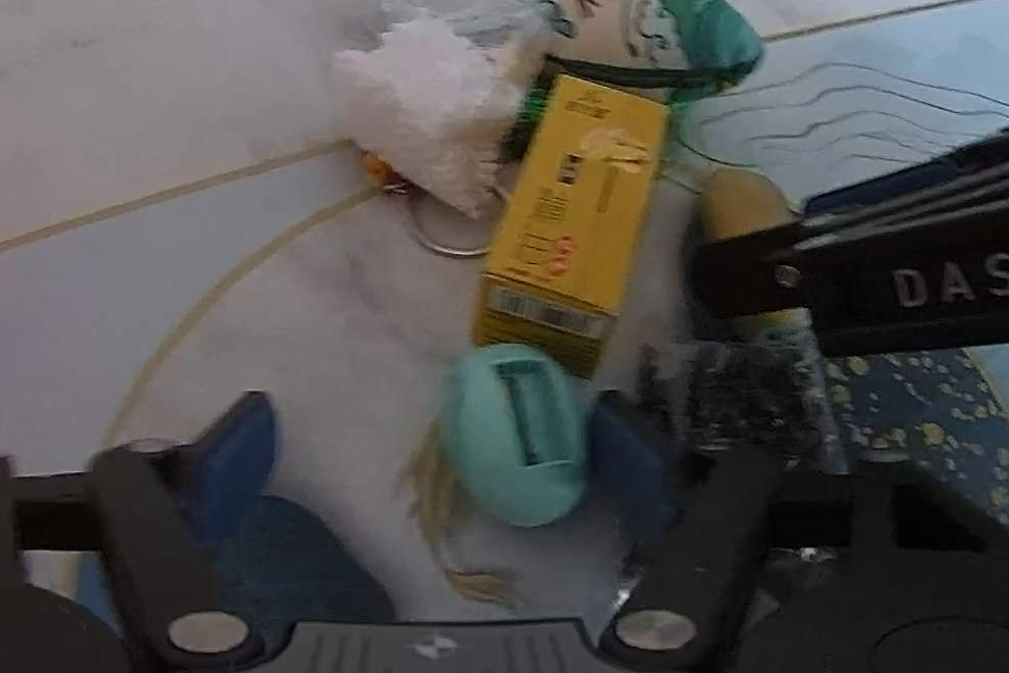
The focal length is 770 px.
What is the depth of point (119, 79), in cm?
24.4
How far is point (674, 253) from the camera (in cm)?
20.5
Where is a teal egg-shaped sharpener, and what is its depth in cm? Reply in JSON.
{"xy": [516, 435], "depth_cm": 14.2}
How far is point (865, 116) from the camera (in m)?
0.248
